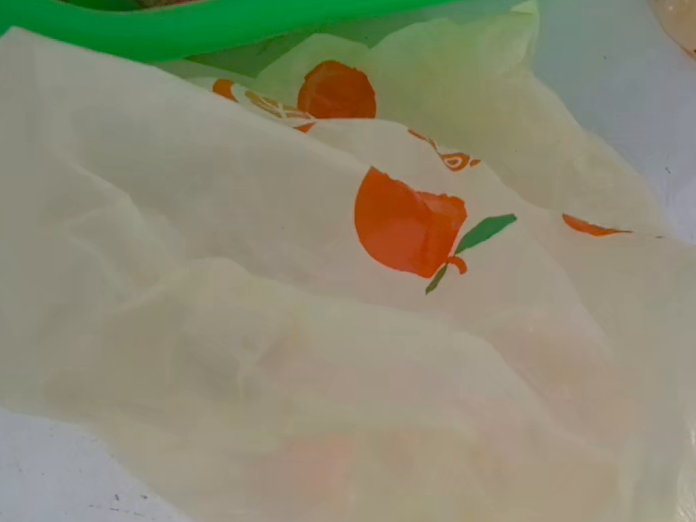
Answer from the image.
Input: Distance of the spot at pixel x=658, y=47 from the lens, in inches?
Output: 17.3 inches
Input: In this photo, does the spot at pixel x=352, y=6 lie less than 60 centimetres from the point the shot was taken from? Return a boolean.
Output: true
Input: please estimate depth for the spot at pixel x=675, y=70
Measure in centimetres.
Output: 44.1 centimetres
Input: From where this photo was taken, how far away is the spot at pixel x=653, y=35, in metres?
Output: 0.439 metres
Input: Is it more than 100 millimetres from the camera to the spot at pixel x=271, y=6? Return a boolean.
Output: true
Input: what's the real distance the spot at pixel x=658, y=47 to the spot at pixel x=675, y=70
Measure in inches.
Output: 0.7 inches
